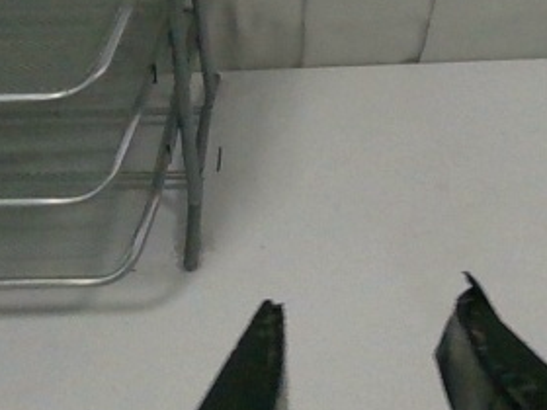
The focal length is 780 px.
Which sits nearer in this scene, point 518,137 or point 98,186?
point 98,186

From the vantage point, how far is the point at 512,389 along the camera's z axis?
8.0 cm

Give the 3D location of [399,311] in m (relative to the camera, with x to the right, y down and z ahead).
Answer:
(0.077, 0.065, 0.487)

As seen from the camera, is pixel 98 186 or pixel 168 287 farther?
pixel 168 287

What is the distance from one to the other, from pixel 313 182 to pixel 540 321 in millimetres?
200

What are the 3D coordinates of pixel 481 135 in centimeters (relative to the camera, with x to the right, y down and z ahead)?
(17.5, -5.9, 65.4)

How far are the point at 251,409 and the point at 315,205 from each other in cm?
50.1

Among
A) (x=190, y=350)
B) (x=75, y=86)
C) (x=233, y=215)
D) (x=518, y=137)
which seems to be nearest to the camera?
(x=75, y=86)

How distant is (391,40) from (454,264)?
296 mm

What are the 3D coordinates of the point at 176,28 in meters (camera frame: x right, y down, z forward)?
(-0.063, -0.114, 0.495)

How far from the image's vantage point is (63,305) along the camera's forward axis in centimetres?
49.7

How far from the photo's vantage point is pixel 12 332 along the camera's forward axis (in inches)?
18.88

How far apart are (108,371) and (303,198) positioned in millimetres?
204

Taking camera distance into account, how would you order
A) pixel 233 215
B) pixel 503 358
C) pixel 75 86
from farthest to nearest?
pixel 233 215
pixel 75 86
pixel 503 358

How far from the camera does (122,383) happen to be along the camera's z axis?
44.4cm

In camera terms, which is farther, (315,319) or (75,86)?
(315,319)

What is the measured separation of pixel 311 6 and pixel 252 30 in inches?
2.38

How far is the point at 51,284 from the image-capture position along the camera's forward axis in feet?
1.470

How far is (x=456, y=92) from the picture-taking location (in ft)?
2.352

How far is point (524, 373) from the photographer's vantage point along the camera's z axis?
83 mm

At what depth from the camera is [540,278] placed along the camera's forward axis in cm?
50.8

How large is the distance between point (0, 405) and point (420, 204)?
1.030 ft

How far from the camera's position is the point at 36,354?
0.464 meters
